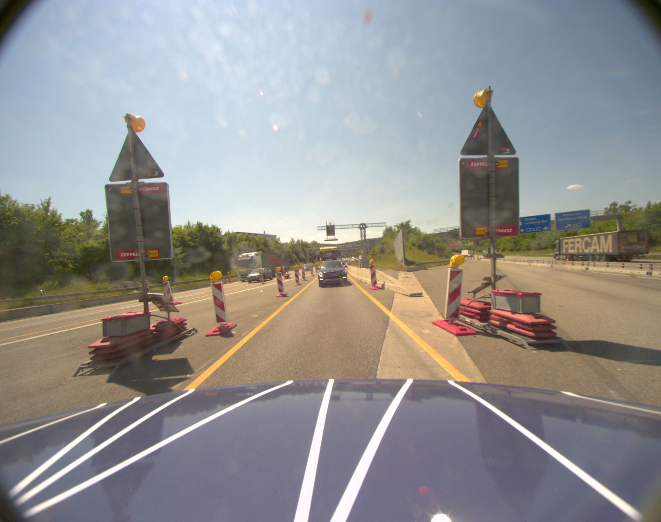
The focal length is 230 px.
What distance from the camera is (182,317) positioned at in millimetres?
8887

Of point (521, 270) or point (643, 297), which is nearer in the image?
point (643, 297)

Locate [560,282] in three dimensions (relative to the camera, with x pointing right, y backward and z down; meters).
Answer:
(11.94, -12.10, 0.99)

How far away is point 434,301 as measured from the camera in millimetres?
7991

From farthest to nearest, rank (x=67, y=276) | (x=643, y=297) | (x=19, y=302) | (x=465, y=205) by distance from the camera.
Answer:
(x=67, y=276)
(x=19, y=302)
(x=643, y=297)
(x=465, y=205)

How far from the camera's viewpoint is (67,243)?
29071 mm

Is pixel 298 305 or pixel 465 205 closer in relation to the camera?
pixel 465 205

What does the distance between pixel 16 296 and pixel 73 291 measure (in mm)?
3719

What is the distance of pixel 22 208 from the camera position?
2584 centimetres

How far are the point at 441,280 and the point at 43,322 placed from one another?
20881mm

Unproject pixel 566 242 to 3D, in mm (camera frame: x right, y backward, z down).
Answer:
(39649, -39289, -3665)

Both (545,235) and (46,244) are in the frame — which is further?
(545,235)

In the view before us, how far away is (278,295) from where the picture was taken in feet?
43.8

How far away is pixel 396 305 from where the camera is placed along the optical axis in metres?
7.69

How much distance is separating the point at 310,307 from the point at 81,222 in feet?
162

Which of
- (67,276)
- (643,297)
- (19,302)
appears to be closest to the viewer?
(643,297)

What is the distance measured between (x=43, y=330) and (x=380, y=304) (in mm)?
12625

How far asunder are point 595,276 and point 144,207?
73.5ft

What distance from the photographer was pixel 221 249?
50910 millimetres

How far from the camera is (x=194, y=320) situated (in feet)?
26.9

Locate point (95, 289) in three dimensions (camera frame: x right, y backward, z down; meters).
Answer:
(-26.91, -26.40, 2.99)

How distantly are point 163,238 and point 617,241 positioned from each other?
147 ft

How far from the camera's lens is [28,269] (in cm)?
2506
